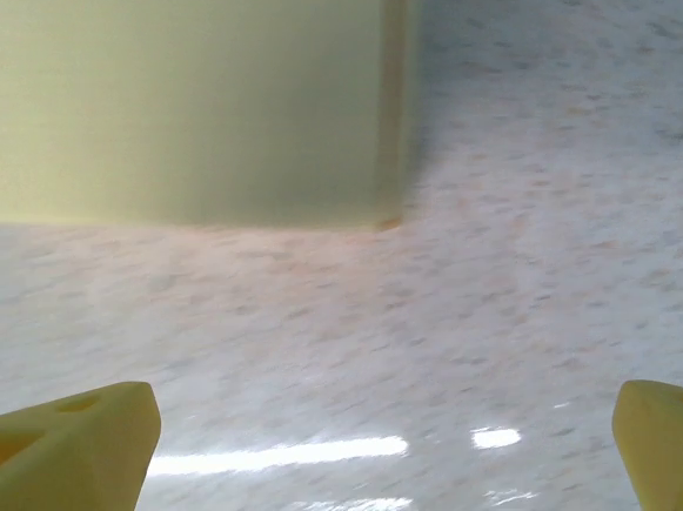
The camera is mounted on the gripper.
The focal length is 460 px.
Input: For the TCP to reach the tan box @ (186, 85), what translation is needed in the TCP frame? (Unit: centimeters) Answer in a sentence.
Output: The fingertips need to go 5 cm left, 5 cm up and 6 cm forward.
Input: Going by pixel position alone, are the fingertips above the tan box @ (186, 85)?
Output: No.
